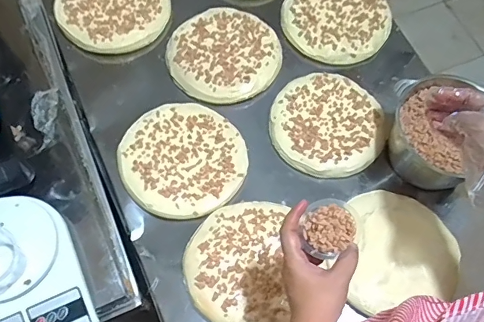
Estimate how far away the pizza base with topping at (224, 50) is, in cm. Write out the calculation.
Edge pixels: (165, 56), (282, 56)
True size ≈ 21.2 cm
Size in the image = 282 − 165 = 117 px
Focal length ≈ 430 px
Distance = focal length × true size / size in the image = 430 × 21.2 / 117 = 77.9 cm
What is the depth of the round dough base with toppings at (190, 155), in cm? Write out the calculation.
Edge pixels: (116, 161), (248, 161)
True size ≈ 21.5 cm
Size in the image = 248 − 116 = 132 px
Distance = focal length × true size / size in the image = 430 × 21.5 / 132 = 70.0 cm
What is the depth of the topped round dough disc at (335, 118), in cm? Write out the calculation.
Edge pixels: (268, 125), (387, 125)
True size ≈ 20.1 cm
Size in the image = 387 − 268 = 119 px
Distance = focal length × true size / size in the image = 430 × 20.1 / 119 = 72.6 cm
